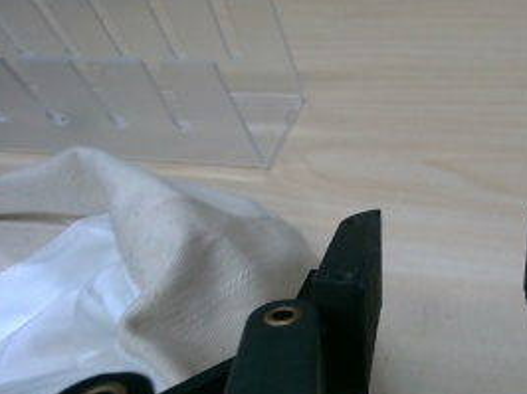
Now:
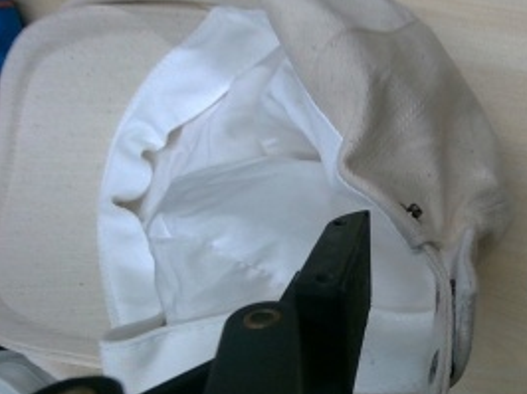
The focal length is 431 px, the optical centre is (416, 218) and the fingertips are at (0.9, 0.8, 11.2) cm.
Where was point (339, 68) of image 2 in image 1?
[158, 229]
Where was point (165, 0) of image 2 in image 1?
[19, 215]
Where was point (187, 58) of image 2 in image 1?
[27, 274]
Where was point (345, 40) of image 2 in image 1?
[173, 204]
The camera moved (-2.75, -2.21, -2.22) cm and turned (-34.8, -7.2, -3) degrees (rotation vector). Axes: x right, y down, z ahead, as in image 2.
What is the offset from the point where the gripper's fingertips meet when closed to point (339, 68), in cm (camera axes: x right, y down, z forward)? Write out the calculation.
Same point in image 1: (158, 229)
Lens distortion: small
Without the rotation = (158, 229) rotated by (34.8, 7.2, 3) degrees = (193, -71)
Parallax in x = 193 - 339 = -146 px
Pixels from centre = 193 - 416 = -223 px
Depth = (focal length × move right - pixels from centre × move ahead) / parallax = (431 × (-2.75) - (-223) × (-2.22)) / (-146) = (-1185.25 - 495.06) / (-146) = -1680.31 / (-146) = 11.5 cm
Right of the camera = (x - centre x) × depth / focal length = (339 - 416) × 11.5 / 431 = -2.1 cm
Down from the camera = (y - centre y) × depth / focal length = (68 - 218) × 11.5 / 431 = -4.0 cm
From the fingertips = (right, down, depth) - fingertips = (-2.1, -4.0, 11.5) - (0.9, 0.8, 11.2) = (-3.0, -4.8, 0.3) cm
Would the fingertips close on that exact spot? no
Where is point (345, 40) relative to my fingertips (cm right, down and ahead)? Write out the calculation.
Same point in image 1: (173, 204)
Lens distortion: small
Without the rotation = (173, 204) rotated by (34.8, 7.2, 3) degrees = (201, -106)
Parallax in y = -106 - 40 = -146 px
Pixels from centre = -106 - 218 = -324 px
Depth = (focal length × move down - pixels from centre × move ahead) / parallax = (431 × (-2.21) - (-324) × (-2.22)) / (-146) = (-952.51 - 719.28) / (-146) = -1671.79 / (-146) = 11.5 cm
Right of the camera = (x - centre x) × depth / focal length = (345 - 416) × 11.5 / 431 = -1.9 cm
Down from the camera = (y - centre y) × depth / focal length = (40 - 218) × 11.5 / 431 = -4.7 cm
From the fingertips = (right, down, depth) - fingertips = (-1.9, -4.7, 11.5) - (0.9, 0.8, 11.2) = (-2.8, -5.5, 0.3) cm
Would the fingertips close on that exact spot? no
